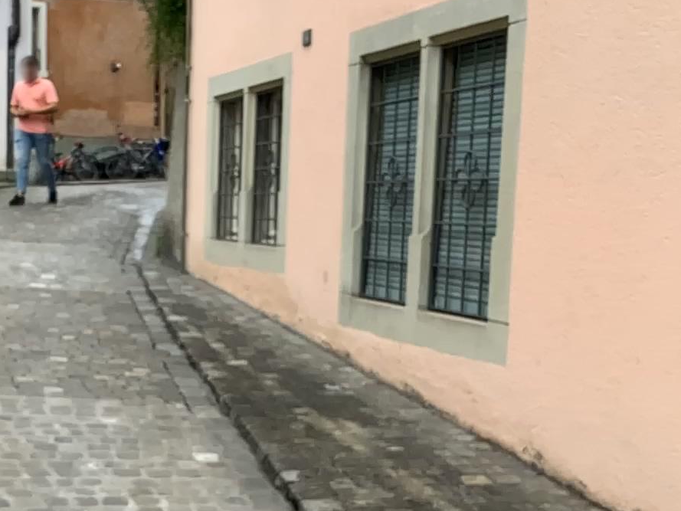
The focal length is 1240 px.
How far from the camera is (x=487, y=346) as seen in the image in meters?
4.78

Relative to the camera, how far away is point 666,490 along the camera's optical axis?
3720 mm

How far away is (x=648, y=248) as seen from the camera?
3.84 m

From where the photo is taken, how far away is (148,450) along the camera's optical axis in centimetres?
455

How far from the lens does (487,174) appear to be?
16.0 feet

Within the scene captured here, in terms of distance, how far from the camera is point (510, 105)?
15.1 feet

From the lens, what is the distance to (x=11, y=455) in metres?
4.29

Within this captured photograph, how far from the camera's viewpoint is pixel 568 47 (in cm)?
427

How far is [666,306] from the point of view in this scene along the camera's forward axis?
12.3 ft

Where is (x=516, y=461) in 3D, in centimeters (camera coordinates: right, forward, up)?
(63, 454, -75)
